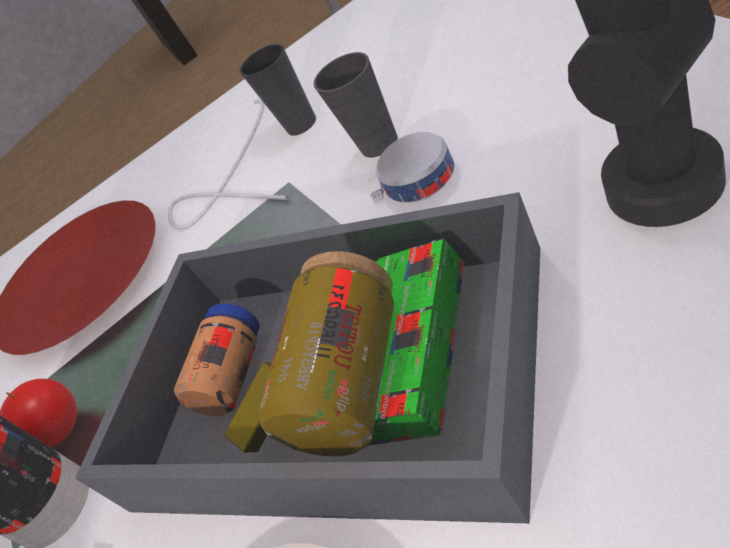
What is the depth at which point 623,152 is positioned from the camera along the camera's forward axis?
0.590 m

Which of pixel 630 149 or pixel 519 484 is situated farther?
pixel 630 149

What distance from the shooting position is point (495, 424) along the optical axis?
1.523 ft

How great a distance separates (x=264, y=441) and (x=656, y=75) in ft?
1.453

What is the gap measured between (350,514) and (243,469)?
0.302 feet

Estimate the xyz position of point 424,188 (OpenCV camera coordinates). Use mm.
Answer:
(65, -92, 748)

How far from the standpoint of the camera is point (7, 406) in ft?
2.372

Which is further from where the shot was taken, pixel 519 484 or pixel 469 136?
pixel 469 136

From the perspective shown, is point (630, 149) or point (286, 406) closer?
point (286, 406)

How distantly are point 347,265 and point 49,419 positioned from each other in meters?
0.392

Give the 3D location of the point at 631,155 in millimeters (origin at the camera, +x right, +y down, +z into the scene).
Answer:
(225, -99, 580)

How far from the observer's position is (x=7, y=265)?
1091 mm

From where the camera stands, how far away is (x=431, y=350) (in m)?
0.552

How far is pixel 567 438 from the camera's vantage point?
1.696 feet

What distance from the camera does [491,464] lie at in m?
0.447

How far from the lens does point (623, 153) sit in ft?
1.940

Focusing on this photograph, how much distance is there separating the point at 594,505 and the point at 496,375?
0.111 metres
